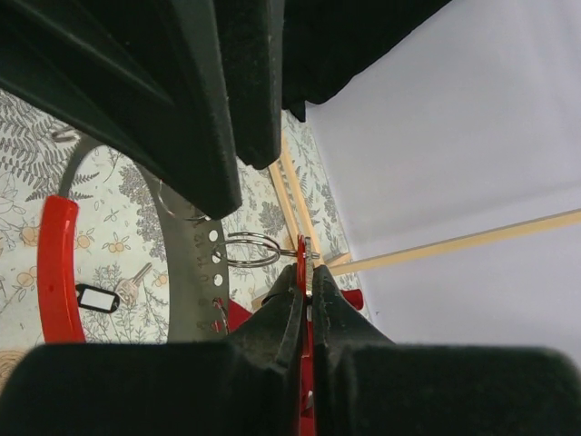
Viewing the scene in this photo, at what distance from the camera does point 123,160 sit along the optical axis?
1.475ft

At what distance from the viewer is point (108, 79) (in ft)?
0.300

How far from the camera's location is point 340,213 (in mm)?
812

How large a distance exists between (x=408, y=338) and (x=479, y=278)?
0.197m

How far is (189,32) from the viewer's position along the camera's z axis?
73 mm

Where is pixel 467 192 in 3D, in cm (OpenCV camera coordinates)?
(31.1, -4.5, 67.2)

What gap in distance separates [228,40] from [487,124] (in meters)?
0.640

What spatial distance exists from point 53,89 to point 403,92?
69.4 cm

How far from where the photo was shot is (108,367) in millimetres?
34

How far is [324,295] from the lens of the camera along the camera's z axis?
0.105 m

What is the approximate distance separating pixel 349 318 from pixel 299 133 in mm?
697

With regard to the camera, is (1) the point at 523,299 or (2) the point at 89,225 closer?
(2) the point at 89,225

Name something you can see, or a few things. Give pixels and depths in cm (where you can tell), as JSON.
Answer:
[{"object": "keyring", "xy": [255, 262]}, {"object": "black-headed key", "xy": [98, 298], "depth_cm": 38.6}]

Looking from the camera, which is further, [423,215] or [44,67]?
[423,215]

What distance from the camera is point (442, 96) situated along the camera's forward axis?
668 mm

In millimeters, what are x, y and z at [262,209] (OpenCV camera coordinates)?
(-43, -13, 617)

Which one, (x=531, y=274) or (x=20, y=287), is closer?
(x=20, y=287)

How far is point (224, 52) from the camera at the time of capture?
4.28 inches
